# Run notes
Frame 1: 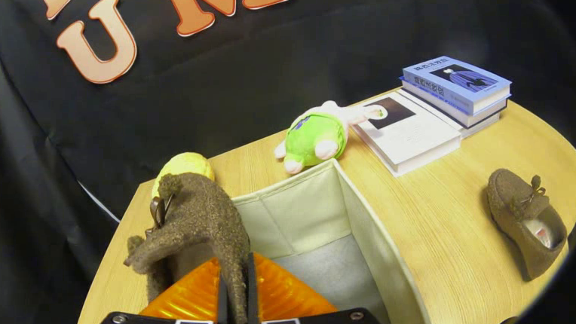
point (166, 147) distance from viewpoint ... 79.3 cm
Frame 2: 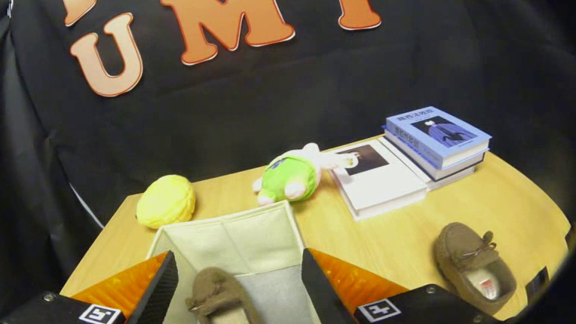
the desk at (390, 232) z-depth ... 41.7 cm
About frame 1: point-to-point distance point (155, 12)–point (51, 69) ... 47.4 cm
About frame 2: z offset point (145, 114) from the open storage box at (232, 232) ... 40.3 cm
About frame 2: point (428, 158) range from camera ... 47.6 cm
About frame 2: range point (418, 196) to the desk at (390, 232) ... 11.5 cm
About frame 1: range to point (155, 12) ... 51.0 cm
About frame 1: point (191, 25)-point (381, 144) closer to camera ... point (381, 144)
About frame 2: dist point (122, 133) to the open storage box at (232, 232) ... 70.5 cm
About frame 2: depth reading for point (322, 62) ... 71.6 cm
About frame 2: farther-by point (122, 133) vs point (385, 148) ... 10.9 cm
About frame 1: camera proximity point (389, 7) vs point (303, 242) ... point (303, 242)
